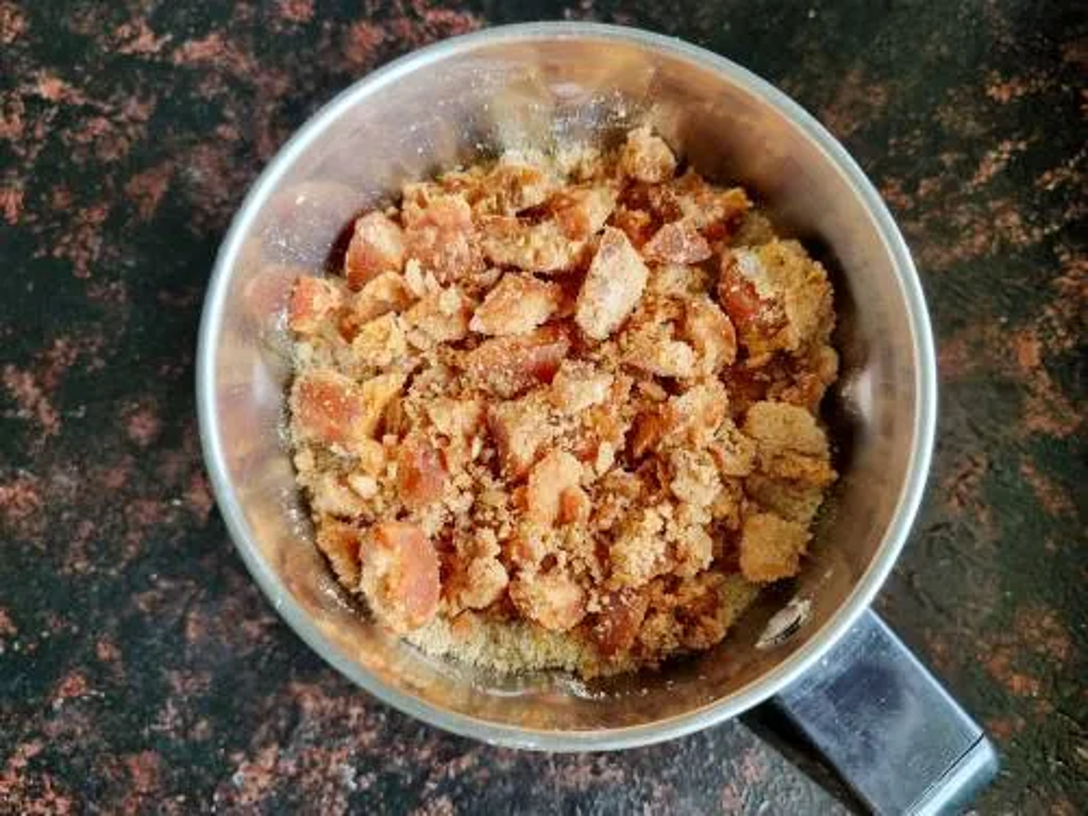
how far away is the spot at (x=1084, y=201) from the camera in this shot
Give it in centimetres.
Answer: 34.7 cm from the camera.
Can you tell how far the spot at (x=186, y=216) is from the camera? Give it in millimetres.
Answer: Around 347 mm.
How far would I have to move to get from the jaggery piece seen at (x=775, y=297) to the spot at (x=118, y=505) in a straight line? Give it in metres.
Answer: Around 0.117 m.
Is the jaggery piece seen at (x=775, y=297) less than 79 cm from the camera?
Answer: yes
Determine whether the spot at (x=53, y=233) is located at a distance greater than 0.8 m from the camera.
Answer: no
